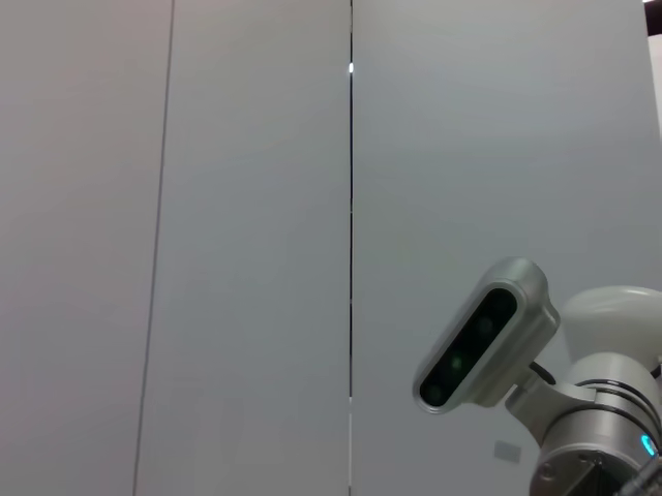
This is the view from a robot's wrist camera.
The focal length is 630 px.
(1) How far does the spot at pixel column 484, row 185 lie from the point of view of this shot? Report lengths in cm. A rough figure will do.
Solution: Roughly 79 cm.
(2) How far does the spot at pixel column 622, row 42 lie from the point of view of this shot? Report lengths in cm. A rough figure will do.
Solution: Roughly 76 cm.
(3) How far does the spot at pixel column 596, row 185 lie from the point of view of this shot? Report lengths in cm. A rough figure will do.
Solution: Roughly 75 cm.
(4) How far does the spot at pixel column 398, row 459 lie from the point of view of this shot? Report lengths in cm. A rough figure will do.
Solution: Roughly 80 cm.
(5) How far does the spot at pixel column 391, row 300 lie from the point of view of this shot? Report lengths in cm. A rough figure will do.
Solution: Roughly 81 cm.
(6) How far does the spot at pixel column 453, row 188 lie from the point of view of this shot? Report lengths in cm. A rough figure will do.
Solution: Roughly 79 cm.
